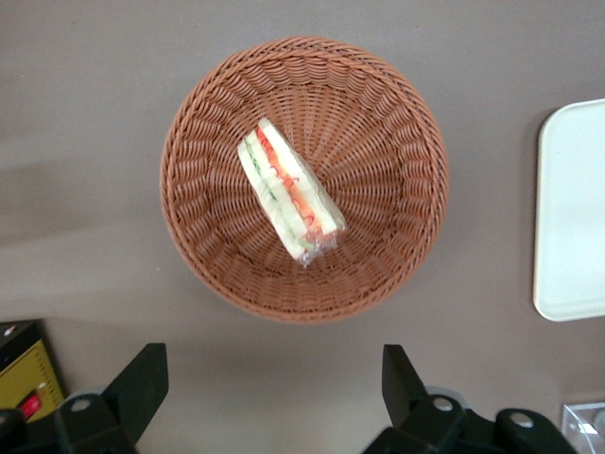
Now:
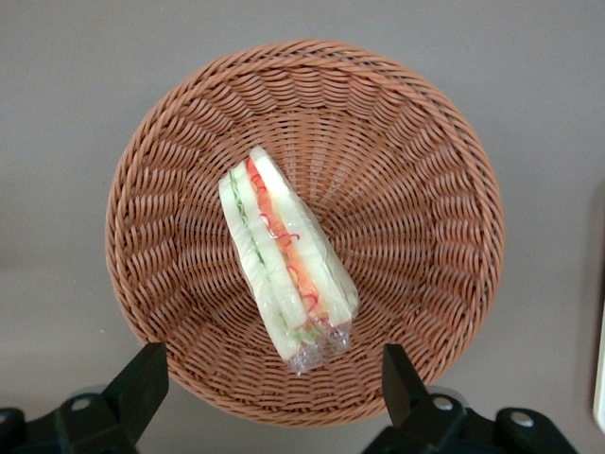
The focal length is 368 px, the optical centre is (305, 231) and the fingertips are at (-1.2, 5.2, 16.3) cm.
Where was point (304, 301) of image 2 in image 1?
[305, 221]
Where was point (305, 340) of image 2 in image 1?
[308, 244]
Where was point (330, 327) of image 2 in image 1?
[323, 235]
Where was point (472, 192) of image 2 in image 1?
[422, 139]
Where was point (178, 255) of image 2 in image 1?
[210, 206]
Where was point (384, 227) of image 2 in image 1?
[362, 171]
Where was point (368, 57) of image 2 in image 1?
[338, 46]
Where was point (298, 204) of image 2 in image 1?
[296, 157]
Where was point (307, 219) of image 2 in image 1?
[303, 167]
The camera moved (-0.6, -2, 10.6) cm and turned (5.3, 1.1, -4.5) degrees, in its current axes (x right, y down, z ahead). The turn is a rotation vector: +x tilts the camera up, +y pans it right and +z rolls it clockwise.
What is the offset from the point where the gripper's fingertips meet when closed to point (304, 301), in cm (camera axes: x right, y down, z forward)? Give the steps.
Match in image 1: (305, 221)
Lens distortion: small
Corrected for the turn = (305, 221) rotated by (-5.3, -1.1, 4.5) degrees = (297, 255)
Disparity in y = 255 - 301 = -46 px
Pixels from centre = 255 - 231 = 24 px
Depth = (focal length * move down - pixels from centre * move ahead) / disparity = (368 * (-2) - 24 * 10.6) / (-46) = (-736 - 254.4) / (-46) = -990.4 / (-46) = 21.5 cm
Right of the camera = (x - centre x) * depth / focal length = (304 - 305) * 21.5 / 368 = -0.1 cm
Down from the camera = (y - centre y) * depth / focal length = (301 - 231) * 21.5 / 368 = 4.1 cm
From the fingertips = (right, down, depth) - fingertips = (-0.1, 4.1, 21.5) - (-1.2, 5.2, 16.3) = (1.1, -1.1, 5.2) cm
Between the fingers? no
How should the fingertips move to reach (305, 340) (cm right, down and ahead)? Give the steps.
Match in image 1: (308, 244)
Lens distortion: small
Corrected for the turn = (308, 244) rotated by (-5.3, -1.1, 4.5) degrees = (299, 278)
Disparity in y = 278 - 340 = -62 px
Pixels from centre = 278 - 231 = 47 px
Depth = (focal length * move down - pixels from centre * move ahead) / disparity = (368 * (-2) - 47 * 10.6) / (-62) = (-736 - 498.2) / (-62) = -1234.2 / (-62) = 19.9 cm
Right of the camera = (x - centre x) * depth / focal length = (305 - 305) * 19.9 / 368 = 0.0 cm
Down from the camera = (y - centre y) * depth / focal length = (340 - 231) * 19.9 / 368 = 5.9 cm
From the fingertips = (right, down, depth) - fingertips = (0.0, 5.9, 19.9) - (-1.2, 5.2, 16.3) = (1.2, 0.7, 3.6) cm
Between the fingers? no
